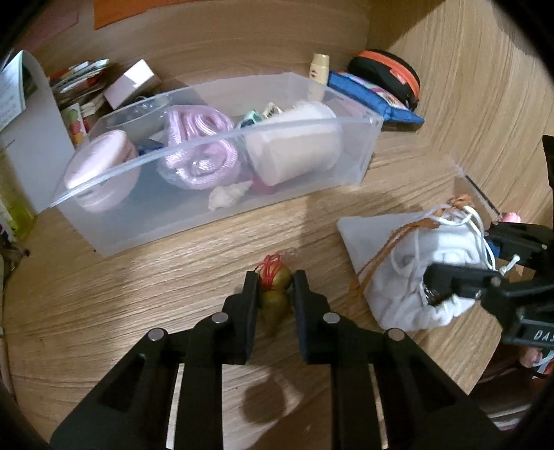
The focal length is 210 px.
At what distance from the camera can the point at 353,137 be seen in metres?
0.15

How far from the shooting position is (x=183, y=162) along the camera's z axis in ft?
0.39

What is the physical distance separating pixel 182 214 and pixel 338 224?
12.2 cm

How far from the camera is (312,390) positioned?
0.303ft

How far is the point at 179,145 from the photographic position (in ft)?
0.35

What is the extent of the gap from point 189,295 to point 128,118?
0.23 metres

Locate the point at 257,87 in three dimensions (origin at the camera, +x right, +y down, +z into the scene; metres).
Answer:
(-0.024, -0.176, 0.233)

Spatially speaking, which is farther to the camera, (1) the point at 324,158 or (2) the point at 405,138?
(2) the point at 405,138

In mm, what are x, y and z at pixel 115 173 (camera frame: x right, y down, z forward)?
(-96, -30, 97)

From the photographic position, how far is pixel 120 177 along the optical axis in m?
0.10

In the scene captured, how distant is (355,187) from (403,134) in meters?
0.23

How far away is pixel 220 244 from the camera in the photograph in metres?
0.16

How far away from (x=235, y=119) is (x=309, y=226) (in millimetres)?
186

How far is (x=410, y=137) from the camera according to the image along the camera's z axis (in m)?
0.31

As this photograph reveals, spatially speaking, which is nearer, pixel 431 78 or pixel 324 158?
pixel 324 158

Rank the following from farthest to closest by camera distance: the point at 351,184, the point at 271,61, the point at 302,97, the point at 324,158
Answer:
the point at 271,61
the point at 302,97
the point at 351,184
the point at 324,158

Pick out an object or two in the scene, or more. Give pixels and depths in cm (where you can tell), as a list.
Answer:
- blue pouch [377, 100]: 25.9 cm
- cream bottle [319, 71]: 31.0 cm
- small olive gourd charm [274, 305]: 11.1 cm
- clear plastic bin [186, 206]
- white file holder [35, 138]

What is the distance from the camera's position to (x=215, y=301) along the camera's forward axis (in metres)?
0.13
